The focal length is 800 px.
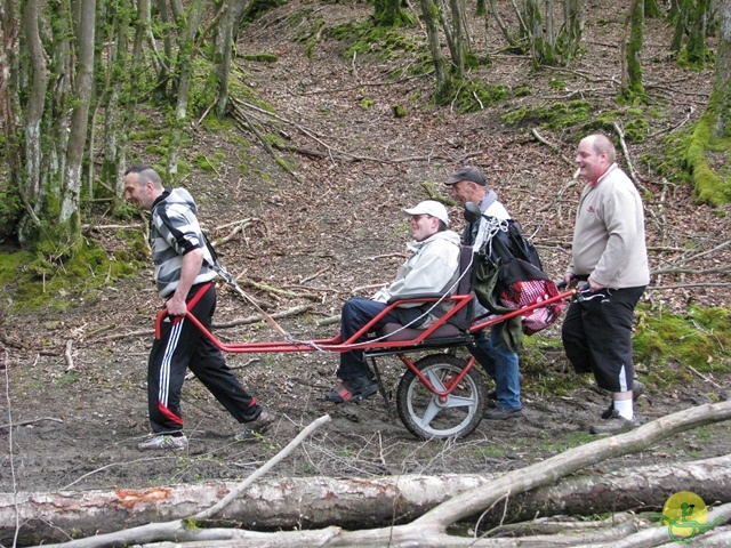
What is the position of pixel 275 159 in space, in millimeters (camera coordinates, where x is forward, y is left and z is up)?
(13125, 1476, 1890)

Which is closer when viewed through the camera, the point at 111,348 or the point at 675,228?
the point at 111,348

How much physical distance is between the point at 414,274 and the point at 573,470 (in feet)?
6.12

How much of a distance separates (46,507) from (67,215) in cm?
532

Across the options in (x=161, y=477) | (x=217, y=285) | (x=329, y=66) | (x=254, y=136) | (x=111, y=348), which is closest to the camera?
(x=161, y=477)

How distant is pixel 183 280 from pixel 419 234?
1704 mm

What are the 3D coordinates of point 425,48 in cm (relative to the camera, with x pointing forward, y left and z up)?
(1938, -146, 548)

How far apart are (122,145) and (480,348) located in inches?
228

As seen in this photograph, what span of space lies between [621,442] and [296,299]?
4568mm

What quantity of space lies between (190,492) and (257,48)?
67.5 ft

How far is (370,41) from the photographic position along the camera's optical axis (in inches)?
842

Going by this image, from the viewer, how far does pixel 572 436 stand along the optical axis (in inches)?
232

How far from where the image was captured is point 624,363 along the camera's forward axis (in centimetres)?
575

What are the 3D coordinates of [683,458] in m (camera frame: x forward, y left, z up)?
(5.29, -2.11, -1.22)

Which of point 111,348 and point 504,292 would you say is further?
point 111,348

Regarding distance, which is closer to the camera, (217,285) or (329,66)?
(217,285)

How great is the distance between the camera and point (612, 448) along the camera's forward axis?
4.55 m

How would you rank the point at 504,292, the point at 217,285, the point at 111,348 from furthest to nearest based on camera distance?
the point at 217,285, the point at 111,348, the point at 504,292

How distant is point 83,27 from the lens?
8438mm

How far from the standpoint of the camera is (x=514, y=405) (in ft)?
20.4

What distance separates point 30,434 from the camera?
5832 millimetres

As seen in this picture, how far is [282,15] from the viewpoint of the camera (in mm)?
25672

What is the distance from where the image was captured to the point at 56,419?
19.9 feet
